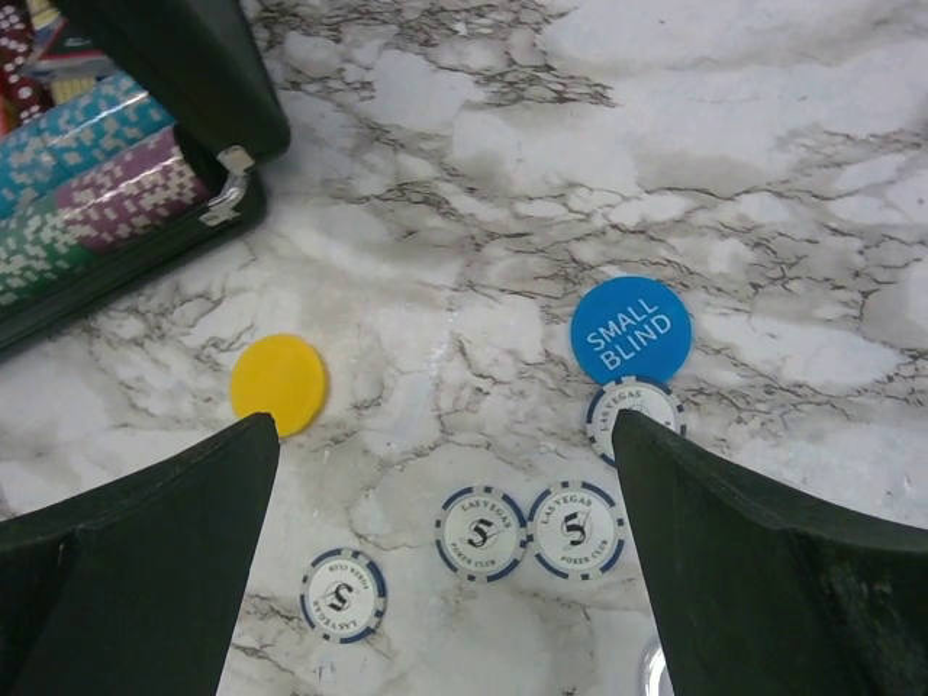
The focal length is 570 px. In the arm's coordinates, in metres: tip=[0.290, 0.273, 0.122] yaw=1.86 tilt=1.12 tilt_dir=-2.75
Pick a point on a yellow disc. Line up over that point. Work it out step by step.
Yellow disc: pixel (279, 376)
Spot straight below the gripper: (507, 450)
Gap right in the image ≈ -0.109 m
Gap up in the image ≈ 0.039 m
Image right, in the arm's axes = (cos(yaw), sin(yaw)) = (cos(1.86), sin(1.86)) = (-0.285, 0.958)
Image up, in the arm's axes = (-sin(yaw), cos(yaw)) = (-0.958, -0.285)
Move = gap right × image right + gap up × image up = -0.109 × (-0.285, 0.958) + 0.039 × (-0.958, -0.285) = (-0.006, -0.116) m
Target = tip + move = (0.290, 0.273) + (-0.006, -0.116) = (0.284, 0.157) m
Length of the move = √((-0.006)² + (-0.116)²) = 0.116 m
Lined up before moving (within 0.02 m)? 0.116 ≥ 0.02, so no
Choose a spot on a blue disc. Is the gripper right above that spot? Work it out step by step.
Blue disc: pixel (630, 325)
Spot straight below the gripper: (507, 450)
Gap right in the image ≈ 0.055 m
Gap up in the image ≈ 0.051 m
Image right, in the arm's axes = (cos(yaw), sin(yaw)) = (cos(1.86), sin(1.86)) = (-0.285, 0.958)
Image up, in the arm's axes = (-sin(yaw), cos(yaw)) = (-0.958, -0.285)
Move = gap right × image right + gap up × image up = 0.055 × (-0.285, 0.958) + 0.051 × (-0.958, -0.285) = (-0.065, 0.038) m
Target = tip + move = (0.290, 0.273) + (-0.065, 0.038) = (0.225, 0.311) m
Length of the move = √((-0.065)² + 0.038²) = 0.075 m
Lined up (within 0.02 m)? 0.075 ≥ 0.02, so no
